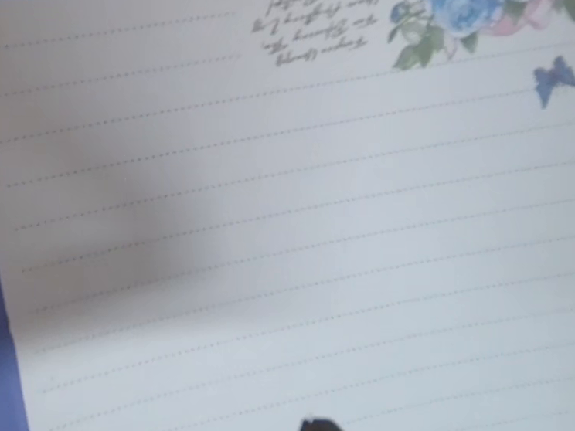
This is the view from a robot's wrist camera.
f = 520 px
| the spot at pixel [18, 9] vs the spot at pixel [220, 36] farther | the spot at pixel [220, 36] |
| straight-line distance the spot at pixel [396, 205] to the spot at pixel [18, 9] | 10 cm |
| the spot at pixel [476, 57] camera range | 14 cm |
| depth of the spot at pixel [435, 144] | 14 cm |
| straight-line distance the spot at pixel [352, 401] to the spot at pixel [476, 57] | 9 cm |
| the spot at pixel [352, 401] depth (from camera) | 15 cm |
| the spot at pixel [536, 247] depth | 16 cm |
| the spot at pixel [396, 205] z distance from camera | 14 cm |
